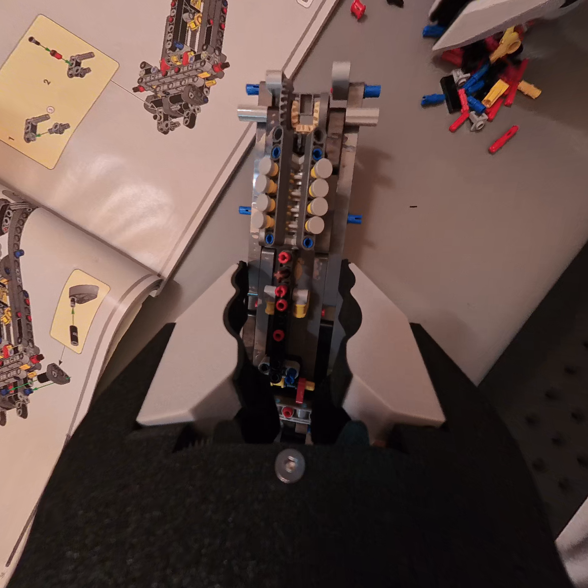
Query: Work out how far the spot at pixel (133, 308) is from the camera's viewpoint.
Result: 15 cm.
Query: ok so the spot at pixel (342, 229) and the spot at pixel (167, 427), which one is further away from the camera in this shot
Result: The spot at pixel (342, 229) is the farther one.
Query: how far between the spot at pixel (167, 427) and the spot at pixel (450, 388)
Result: Somewhere around 8 cm.
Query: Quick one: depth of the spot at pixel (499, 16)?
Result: The depth is 14 cm.
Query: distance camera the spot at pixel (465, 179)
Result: About 18 cm.
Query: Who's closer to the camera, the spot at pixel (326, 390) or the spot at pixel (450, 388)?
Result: It's the spot at pixel (450, 388).
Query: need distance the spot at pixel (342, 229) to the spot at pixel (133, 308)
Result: They're about 13 cm apart.
